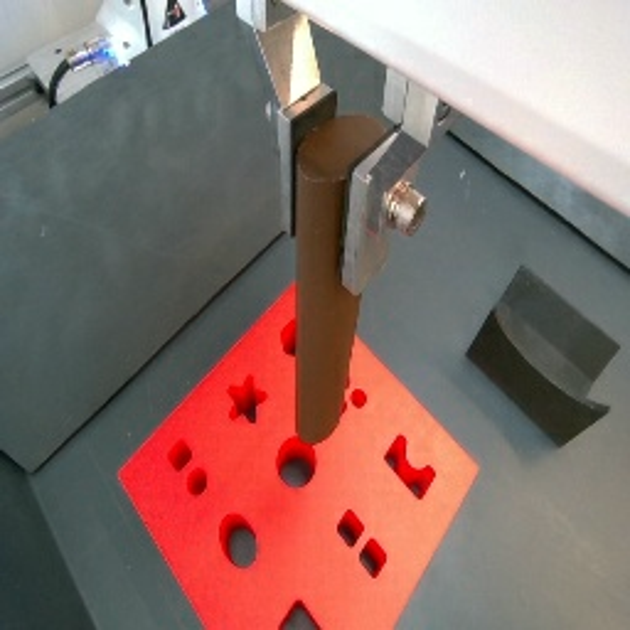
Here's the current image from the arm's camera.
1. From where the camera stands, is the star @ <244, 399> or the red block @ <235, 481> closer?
red block
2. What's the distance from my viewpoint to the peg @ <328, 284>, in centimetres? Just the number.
15.4
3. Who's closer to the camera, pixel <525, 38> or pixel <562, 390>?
pixel <525, 38>
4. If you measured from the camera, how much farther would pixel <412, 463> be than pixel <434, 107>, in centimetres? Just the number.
24.5
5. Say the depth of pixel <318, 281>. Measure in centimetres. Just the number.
15.3
